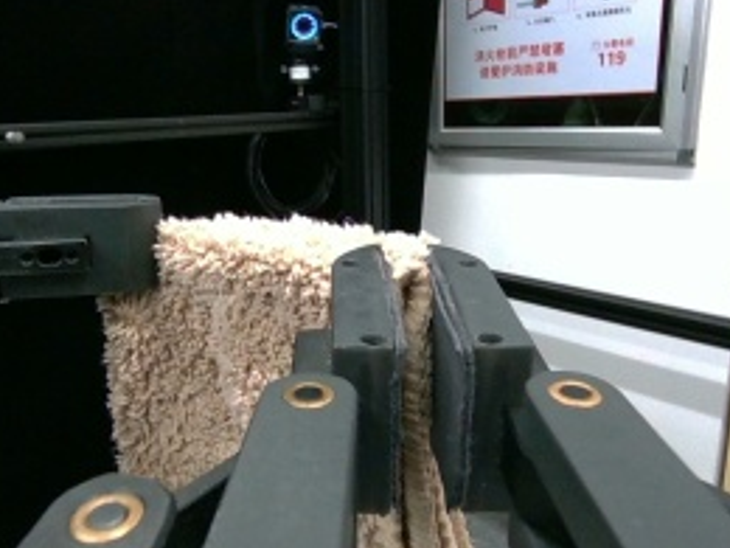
**So which is further, the spot at [88, 389] or the towel at [220, 330]?**
The spot at [88, 389]

**So which is further, the spot at [60, 386] or the spot at [383, 257]?**
The spot at [60, 386]

**So which is further, the spot at [332, 524] or the spot at [18, 420]?**
The spot at [18, 420]

**Estimate how far from the lens the spot at [661, 32] is.**
1128 mm

